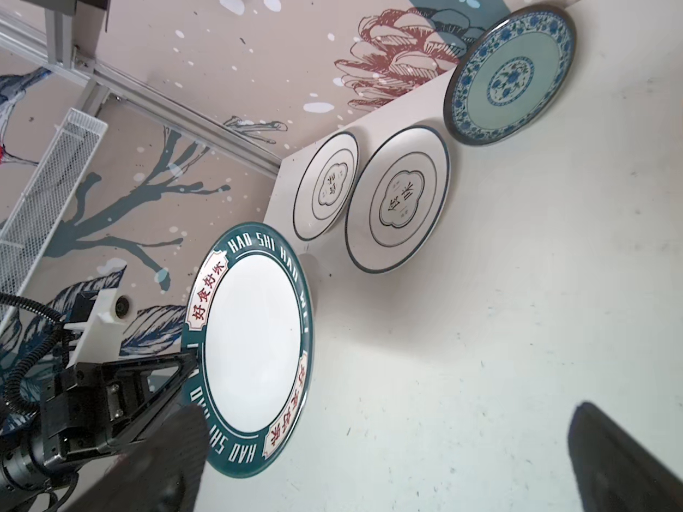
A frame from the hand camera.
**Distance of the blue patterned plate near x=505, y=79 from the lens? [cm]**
39.2

